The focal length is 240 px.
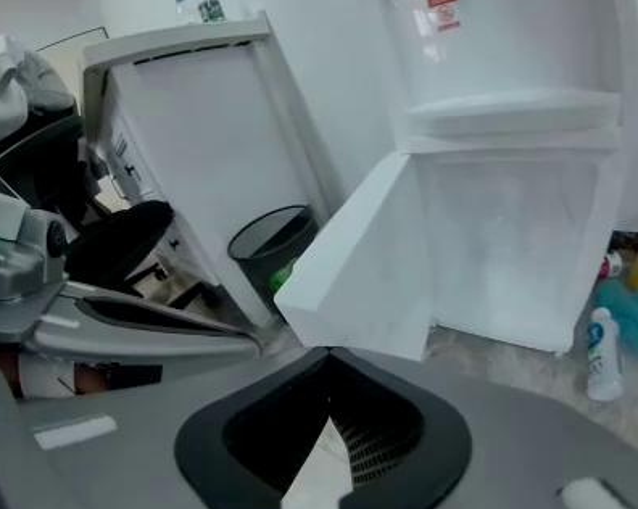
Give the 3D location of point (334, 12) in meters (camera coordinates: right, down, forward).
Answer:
(0.029, -0.553, 0.397)

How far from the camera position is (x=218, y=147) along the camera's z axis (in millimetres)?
556

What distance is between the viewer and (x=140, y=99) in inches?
14.96

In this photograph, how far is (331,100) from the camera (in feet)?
1.885

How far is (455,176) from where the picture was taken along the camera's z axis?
0.977 feet

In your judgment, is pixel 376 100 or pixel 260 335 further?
pixel 260 335

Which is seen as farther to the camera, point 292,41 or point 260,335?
point 260,335

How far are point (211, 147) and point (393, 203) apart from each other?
0.502 meters

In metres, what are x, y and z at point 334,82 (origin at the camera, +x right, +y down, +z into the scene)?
(0.036, -0.441, 0.532)

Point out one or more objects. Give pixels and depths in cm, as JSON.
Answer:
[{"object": "door", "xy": [363, 266], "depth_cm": 19.4}]

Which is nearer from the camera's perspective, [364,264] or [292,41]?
[364,264]

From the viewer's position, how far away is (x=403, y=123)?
0.270 meters

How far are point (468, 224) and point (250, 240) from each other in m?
0.567

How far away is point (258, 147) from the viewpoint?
25.68 inches

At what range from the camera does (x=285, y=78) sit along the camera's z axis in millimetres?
600

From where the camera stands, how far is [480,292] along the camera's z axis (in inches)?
15.35

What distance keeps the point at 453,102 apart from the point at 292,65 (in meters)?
0.543

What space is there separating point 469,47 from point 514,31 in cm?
5.3
